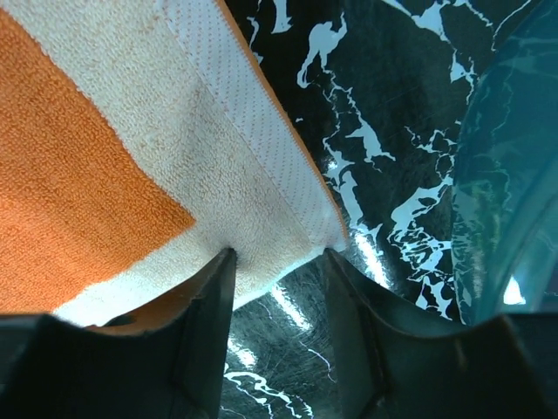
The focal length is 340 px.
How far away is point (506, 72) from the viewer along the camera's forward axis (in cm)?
11.1

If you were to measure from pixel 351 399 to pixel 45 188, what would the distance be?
4.68 inches

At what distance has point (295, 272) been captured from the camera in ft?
0.53

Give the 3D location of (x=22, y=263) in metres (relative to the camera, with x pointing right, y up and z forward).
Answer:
(-0.103, -0.020, 0.133)

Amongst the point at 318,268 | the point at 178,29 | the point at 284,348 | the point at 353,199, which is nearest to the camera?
the point at 178,29

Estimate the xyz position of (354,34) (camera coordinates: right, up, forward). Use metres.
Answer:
(0.022, 0.056, 0.106)

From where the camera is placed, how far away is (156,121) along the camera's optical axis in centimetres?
10.9

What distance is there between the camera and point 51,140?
109 mm

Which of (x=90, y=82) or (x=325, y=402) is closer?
(x=90, y=82)

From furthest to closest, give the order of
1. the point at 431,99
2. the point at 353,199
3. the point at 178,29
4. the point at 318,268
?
the point at 318,268 → the point at 353,199 → the point at 431,99 → the point at 178,29

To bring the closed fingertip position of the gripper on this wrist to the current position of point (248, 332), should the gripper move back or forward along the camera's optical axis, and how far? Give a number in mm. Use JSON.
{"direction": "forward", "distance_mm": 36}

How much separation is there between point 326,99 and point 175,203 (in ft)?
0.21

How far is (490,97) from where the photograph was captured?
0.388ft

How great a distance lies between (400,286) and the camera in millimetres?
176

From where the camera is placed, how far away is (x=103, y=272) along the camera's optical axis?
13.9 centimetres

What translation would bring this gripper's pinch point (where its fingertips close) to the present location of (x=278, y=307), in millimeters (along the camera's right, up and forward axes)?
(0, -29, 27)

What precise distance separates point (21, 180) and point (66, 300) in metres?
0.06

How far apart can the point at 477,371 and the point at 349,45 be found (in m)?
0.10

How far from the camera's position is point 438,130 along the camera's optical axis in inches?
4.99

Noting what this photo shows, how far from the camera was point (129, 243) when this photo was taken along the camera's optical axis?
133mm

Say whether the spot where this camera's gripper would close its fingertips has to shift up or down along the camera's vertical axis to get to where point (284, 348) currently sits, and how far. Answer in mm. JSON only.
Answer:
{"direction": "down", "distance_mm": 59}

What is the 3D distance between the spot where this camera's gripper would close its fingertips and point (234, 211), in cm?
3.3

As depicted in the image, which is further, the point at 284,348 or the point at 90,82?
the point at 284,348

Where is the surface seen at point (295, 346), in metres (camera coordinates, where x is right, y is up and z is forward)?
(0.007, -0.077, 0.197)

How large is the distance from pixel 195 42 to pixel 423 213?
0.11m

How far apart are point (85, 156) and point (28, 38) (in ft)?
0.12

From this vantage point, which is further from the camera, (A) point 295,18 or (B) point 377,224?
(B) point 377,224
